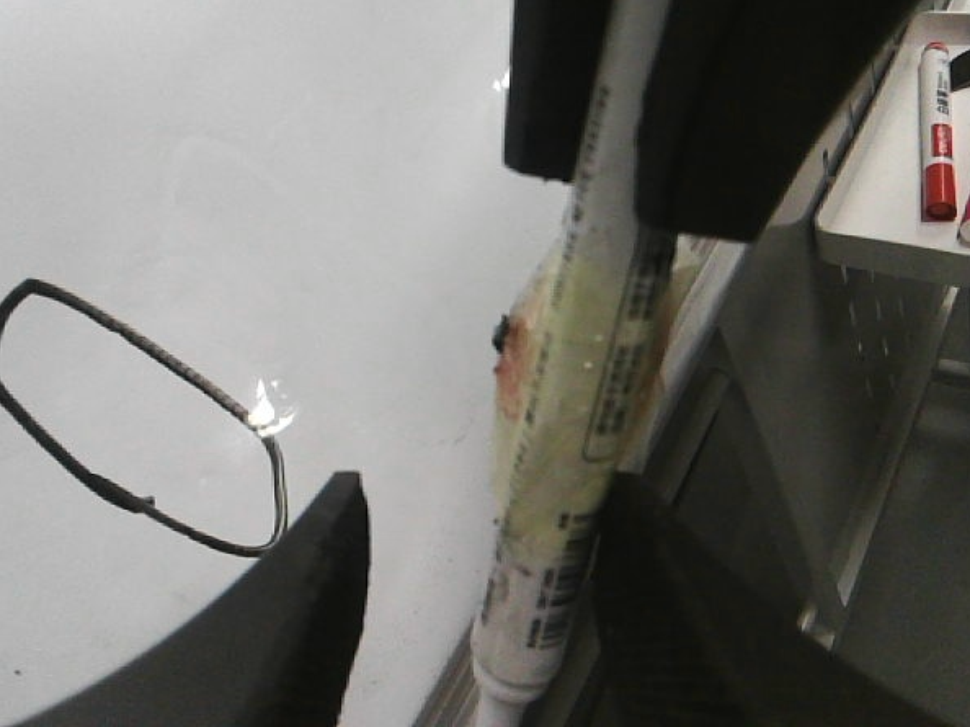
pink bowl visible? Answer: Nope
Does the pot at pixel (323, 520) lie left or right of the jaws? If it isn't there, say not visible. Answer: not visible
Point to the whiteboard. If it isn't there, say not visible. Answer: (286, 157)
lateral offset of the white tray at pixel (892, 221) from the gripper fingers? If it isn't there, say not visible. Answer: About 228 millimeters right.
